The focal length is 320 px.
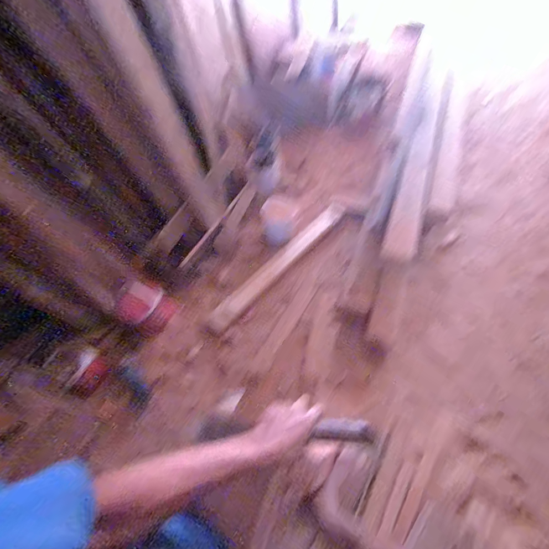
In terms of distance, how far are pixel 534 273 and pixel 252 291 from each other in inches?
61.42

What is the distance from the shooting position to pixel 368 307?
1.582 metres

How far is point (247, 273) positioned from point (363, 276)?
0.724 m

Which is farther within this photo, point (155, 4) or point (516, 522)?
point (155, 4)

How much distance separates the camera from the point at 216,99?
77.16 inches

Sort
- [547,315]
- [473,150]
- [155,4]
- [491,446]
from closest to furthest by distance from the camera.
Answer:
[155,4] → [491,446] → [547,315] → [473,150]

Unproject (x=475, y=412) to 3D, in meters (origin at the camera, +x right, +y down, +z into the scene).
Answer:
(0.943, 0.647, 1.524)

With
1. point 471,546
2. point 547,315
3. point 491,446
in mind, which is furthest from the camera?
point 547,315

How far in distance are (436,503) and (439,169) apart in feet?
5.283

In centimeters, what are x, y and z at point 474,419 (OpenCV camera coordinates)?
(91.2, 66.1, 148.8)

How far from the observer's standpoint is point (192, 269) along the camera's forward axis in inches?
74.38

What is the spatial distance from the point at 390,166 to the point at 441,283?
759 mm

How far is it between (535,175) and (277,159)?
182.5 centimetres

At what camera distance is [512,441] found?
149.3 cm

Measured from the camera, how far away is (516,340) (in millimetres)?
1745

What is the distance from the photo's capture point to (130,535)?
1.197 feet

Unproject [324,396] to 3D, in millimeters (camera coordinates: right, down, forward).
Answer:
(225, 549, 1464)

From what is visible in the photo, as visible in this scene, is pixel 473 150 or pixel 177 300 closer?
pixel 177 300

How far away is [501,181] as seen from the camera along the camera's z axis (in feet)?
7.467

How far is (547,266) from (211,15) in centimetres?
236.6

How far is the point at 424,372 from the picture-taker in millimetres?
1710

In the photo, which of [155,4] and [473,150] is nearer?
[155,4]

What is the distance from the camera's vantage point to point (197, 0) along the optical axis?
1.650 meters
